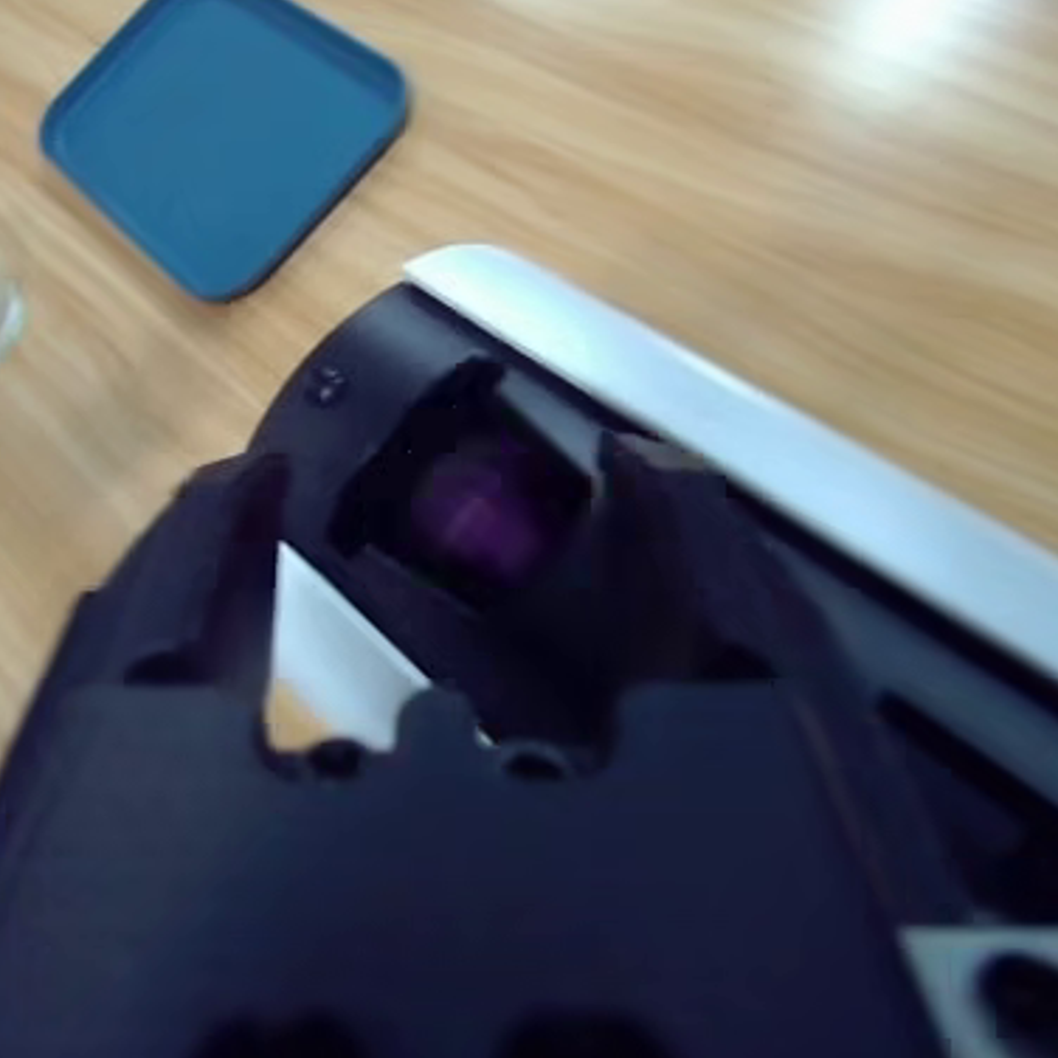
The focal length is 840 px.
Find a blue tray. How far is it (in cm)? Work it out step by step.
Location: (226, 116)
Endpoints: (124, 229), (318, 17)
Span in pixels = √((318 - 124)² + (229 - 17)²) = 287 px
Real span ≈ 16.8 cm
Depth = focal length × real span / span in pixels = 840 × 16.8 / 287 = 49.2 cm
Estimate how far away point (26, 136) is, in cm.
55.7
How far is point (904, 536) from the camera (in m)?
0.115
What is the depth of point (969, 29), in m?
0.354
